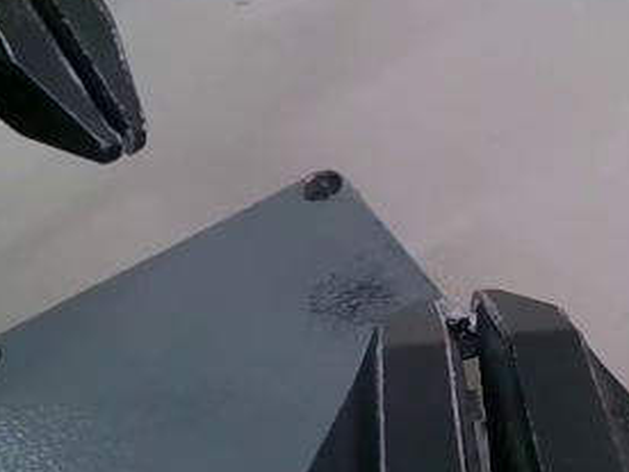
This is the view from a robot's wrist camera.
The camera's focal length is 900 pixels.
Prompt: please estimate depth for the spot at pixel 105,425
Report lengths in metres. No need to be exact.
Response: 0.13 m

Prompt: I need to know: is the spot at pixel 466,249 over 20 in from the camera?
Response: no

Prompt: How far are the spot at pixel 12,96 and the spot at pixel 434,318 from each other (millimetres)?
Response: 73 mm

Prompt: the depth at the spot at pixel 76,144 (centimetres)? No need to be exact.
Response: 14 cm

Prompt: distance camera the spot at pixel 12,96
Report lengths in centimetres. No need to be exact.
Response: 14 cm

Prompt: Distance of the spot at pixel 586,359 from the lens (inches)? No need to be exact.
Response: 3 in

